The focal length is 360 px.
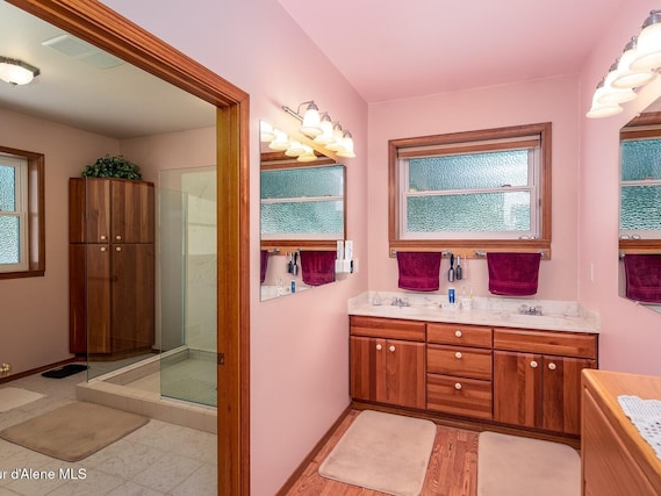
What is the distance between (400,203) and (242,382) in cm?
212

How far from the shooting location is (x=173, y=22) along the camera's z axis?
1218 millimetres

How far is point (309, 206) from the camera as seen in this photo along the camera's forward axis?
2.31m

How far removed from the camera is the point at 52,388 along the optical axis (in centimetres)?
325

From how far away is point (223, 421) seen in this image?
159cm

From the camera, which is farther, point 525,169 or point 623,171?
point 525,169

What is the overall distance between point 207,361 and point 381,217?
190 cm

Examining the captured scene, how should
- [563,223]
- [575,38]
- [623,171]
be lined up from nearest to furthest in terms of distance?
[623,171] < [575,38] < [563,223]

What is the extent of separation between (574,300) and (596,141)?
114cm

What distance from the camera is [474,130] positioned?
2844 millimetres

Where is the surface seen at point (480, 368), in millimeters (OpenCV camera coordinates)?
(1043, 840, 2484)

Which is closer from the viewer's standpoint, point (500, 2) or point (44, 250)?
point (500, 2)

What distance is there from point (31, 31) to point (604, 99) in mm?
3104

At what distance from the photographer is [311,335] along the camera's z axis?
7.34 feet

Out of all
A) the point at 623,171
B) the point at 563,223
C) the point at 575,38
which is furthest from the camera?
the point at 563,223

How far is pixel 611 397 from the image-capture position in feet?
3.03

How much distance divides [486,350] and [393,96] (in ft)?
6.97

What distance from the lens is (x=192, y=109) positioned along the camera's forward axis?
3363mm

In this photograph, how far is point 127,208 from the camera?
3.89 m

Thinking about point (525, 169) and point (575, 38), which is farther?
point (525, 169)

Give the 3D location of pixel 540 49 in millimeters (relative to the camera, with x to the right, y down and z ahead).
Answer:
(1339, -1263, 2267)

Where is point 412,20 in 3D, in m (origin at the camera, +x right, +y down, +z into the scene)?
(0.46, -1.26, 1.99)

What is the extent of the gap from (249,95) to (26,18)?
1.45 metres
